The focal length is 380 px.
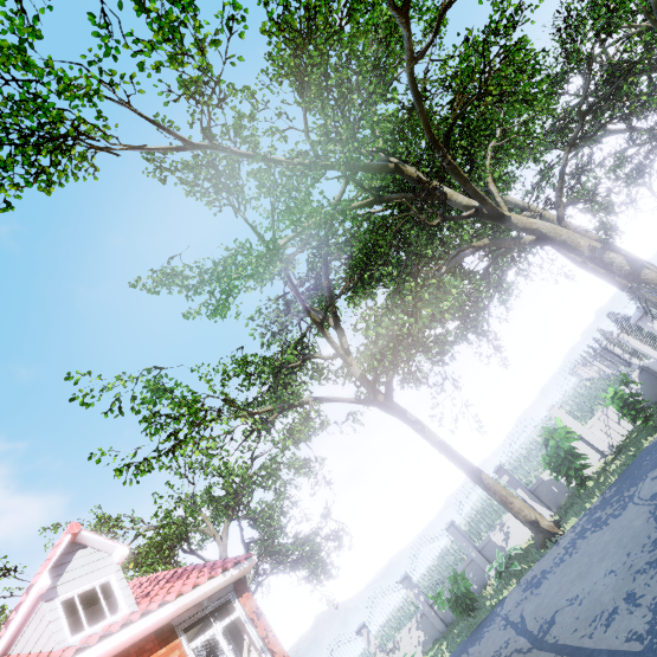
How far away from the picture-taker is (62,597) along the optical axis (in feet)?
31.5

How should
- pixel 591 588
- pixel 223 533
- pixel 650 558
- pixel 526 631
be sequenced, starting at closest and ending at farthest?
pixel 650 558
pixel 591 588
pixel 526 631
pixel 223 533

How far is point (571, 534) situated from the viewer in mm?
11728

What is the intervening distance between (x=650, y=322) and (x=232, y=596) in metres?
13.9

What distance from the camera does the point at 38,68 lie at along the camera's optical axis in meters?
8.82

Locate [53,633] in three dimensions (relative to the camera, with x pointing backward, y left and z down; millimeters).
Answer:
(-8958, 6259, 6924)

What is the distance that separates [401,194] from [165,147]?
8004 millimetres

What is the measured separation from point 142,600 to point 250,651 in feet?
12.8

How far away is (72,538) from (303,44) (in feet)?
53.2

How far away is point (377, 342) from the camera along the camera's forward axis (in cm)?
1220

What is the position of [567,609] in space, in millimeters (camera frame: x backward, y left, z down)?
(-8337, -5129, 5973)

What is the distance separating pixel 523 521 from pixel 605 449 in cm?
417

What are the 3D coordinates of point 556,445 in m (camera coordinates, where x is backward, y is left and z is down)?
(-12.41, -7.42, 3.75)

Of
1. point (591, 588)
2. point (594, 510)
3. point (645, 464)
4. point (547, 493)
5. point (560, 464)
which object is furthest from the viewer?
point (547, 493)

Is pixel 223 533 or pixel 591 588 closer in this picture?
pixel 591 588

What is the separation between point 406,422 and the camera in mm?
15513

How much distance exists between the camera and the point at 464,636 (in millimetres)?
13730

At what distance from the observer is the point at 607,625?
659cm

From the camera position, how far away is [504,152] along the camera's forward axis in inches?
1102

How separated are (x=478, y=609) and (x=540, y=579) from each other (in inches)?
151

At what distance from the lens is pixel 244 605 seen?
12212 millimetres
